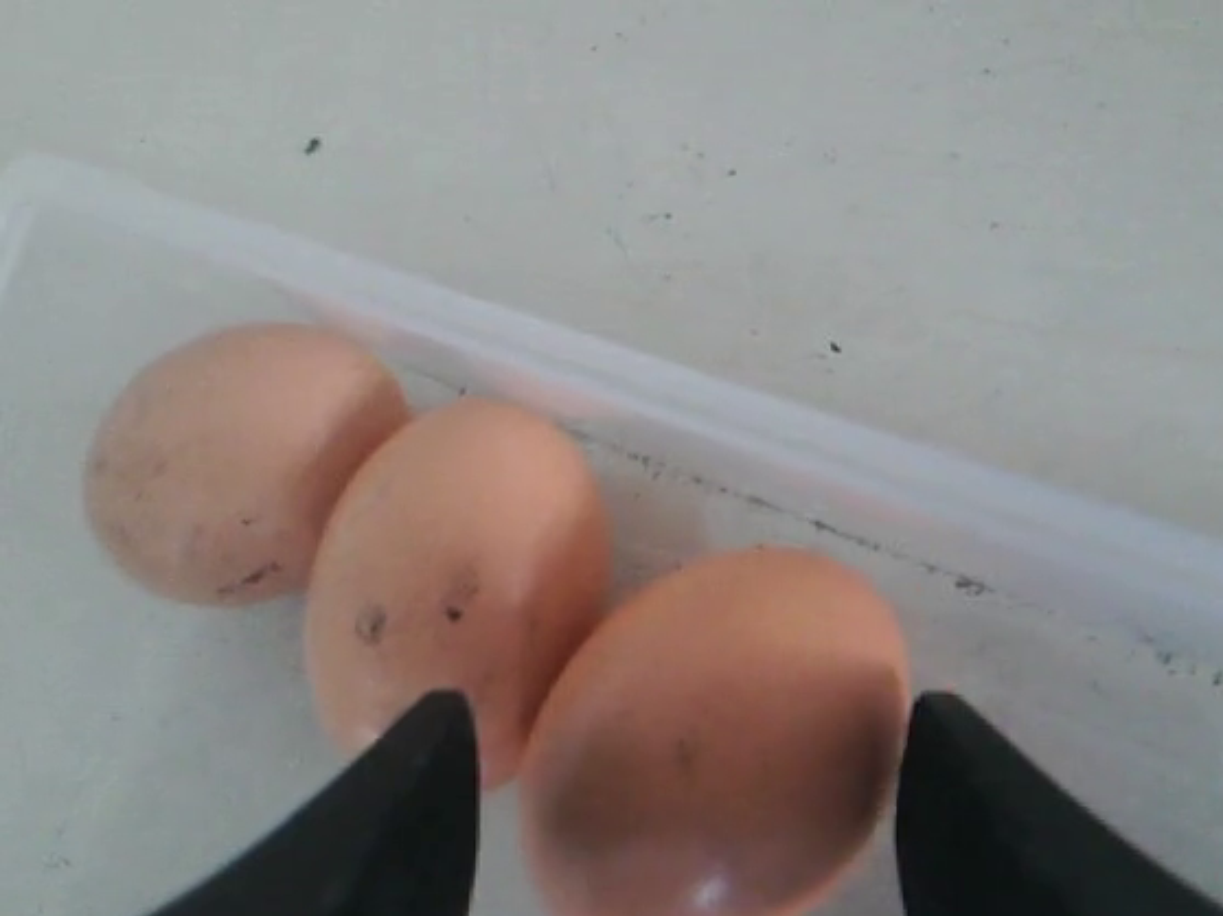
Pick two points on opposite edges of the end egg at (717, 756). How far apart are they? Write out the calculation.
Real size ≈ 3.9 cm
Endpoints: (591, 631), (838, 877)
Apparent size = √((838 - 591)² + (877 - 631)²) = 349 px
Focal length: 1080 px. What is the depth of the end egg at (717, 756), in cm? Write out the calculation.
Distance = focal length · real size / apparent size = 1080 · 3.9 / 349 = 12.1 cm
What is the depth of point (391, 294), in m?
0.201
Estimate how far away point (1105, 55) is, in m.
0.164
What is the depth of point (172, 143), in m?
0.229
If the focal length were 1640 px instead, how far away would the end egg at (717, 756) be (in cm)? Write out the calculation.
Distance = focal length · real size / apparent size = 1640 · 3.9 / 349 = 18.3 cm
